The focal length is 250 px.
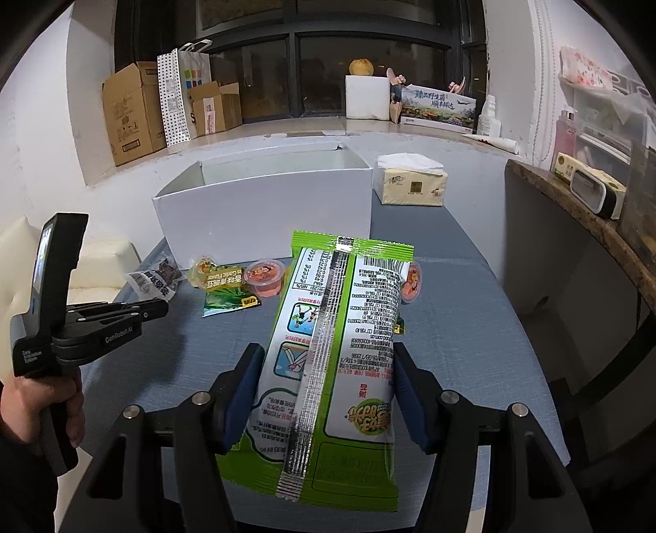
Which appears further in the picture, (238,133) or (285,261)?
(238,133)

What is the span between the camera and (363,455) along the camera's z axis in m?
0.079

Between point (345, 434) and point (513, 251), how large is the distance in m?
0.933

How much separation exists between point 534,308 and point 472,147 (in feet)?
2.946

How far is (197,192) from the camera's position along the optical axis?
263 millimetres

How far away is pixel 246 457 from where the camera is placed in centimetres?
7.9

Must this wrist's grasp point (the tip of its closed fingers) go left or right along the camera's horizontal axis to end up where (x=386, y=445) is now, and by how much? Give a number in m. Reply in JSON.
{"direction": "right", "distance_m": 0.023}

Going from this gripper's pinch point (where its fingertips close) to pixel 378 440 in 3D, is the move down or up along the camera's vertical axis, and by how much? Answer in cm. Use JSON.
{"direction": "down", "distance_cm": 2.4}

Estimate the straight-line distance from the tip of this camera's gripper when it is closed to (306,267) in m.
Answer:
0.049

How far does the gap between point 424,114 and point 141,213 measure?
3.370ft

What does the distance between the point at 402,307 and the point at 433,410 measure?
0.213 meters

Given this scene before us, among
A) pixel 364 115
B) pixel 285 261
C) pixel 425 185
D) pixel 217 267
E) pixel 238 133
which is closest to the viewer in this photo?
pixel 217 267

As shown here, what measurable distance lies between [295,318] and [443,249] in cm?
31.4

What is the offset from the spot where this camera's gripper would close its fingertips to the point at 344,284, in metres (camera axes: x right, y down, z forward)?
(0.010, -0.036, 0.002)

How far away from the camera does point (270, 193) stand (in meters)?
0.280

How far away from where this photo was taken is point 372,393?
9.5 centimetres

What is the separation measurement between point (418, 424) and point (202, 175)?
20.67 inches

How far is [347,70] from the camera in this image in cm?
79.3

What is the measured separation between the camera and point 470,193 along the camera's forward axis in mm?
592

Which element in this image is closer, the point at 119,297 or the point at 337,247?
the point at 337,247

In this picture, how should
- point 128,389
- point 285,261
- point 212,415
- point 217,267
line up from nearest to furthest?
point 212,415, point 128,389, point 217,267, point 285,261

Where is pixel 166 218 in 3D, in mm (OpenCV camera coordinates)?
(-207, -86, 277)

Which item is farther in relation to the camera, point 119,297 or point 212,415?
point 119,297

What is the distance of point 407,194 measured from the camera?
0.455 metres

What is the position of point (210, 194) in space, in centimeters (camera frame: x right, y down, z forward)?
(-13.6, -10.7, 26.8)

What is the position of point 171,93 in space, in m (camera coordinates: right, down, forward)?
(-0.555, -0.692, 0.590)

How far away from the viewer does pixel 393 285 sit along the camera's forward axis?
0.422 ft
